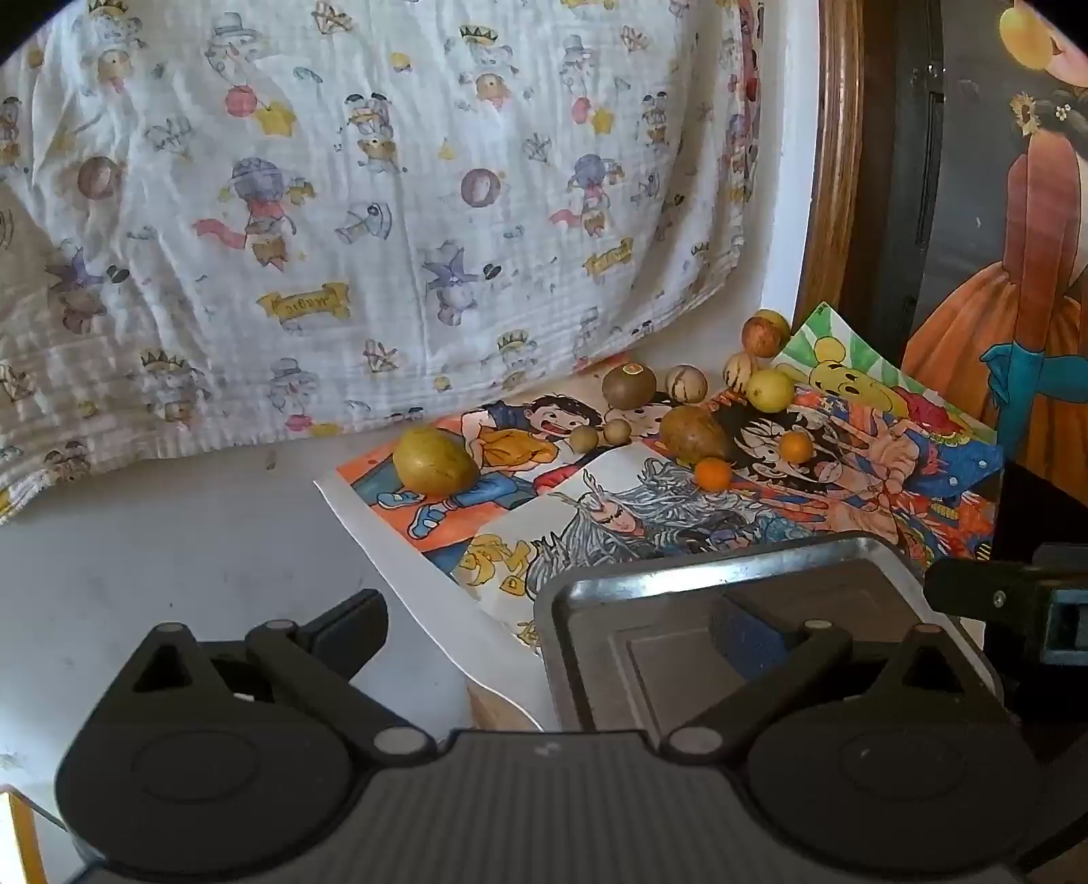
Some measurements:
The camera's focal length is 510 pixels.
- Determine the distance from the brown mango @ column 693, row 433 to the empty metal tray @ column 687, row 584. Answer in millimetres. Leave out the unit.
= 168
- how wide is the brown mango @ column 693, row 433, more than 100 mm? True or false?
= false
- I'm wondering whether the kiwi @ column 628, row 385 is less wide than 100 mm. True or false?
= true
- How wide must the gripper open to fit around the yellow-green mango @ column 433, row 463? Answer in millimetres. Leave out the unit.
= 60
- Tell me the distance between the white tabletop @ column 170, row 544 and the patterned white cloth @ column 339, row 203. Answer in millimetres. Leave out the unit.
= 331
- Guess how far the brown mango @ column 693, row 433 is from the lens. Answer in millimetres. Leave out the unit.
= 447
